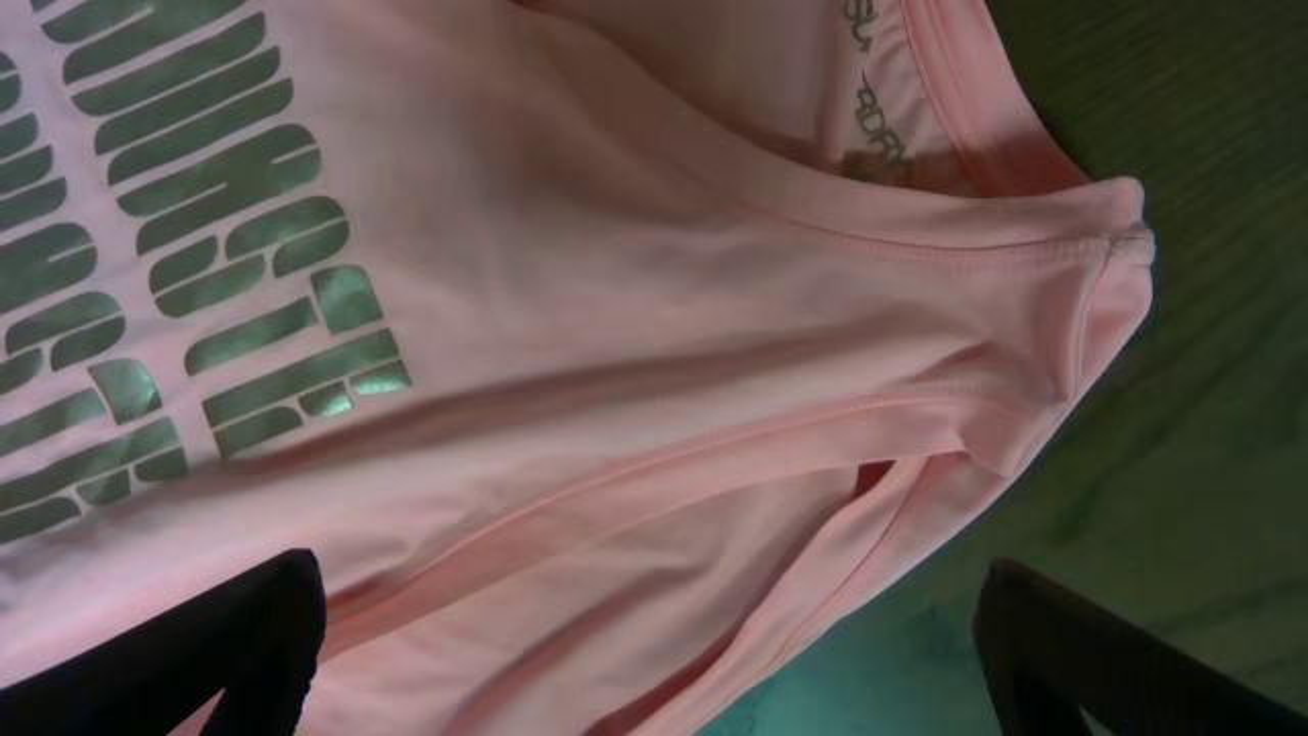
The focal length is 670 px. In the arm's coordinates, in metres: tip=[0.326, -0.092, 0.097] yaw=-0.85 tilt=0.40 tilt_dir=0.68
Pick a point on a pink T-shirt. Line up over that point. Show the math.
Pink T-shirt: at (565, 268)
Where the gripper would land: (643, 472)
Error right in the picture ~ -0.024 m
Error up in the picture ~ 0.061 m
Picture right, in the arm's axes = (cos(yaw), sin(yaw)) = (cos(-0.85), sin(-0.85)) = (0.660, -0.751)
Picture up, in the arm's axes = (-sin(yaw), cos(yaw)) = (0.751, 0.660)
Move = error right * picture right + error up * picture up = -0.024 * (0.660, -0.751) + 0.061 * (0.751, 0.660) = (0.030, 0.058) m
Target = tip + move = (0.326, -0.092) + (0.030, 0.058) = (0.356, -0.034) m
Length of the move = sqrt(0.030**2 + 0.058**2) = 0.065 m
Already lined up (within 0.02 m)? 0.065 >= 0.02, so no
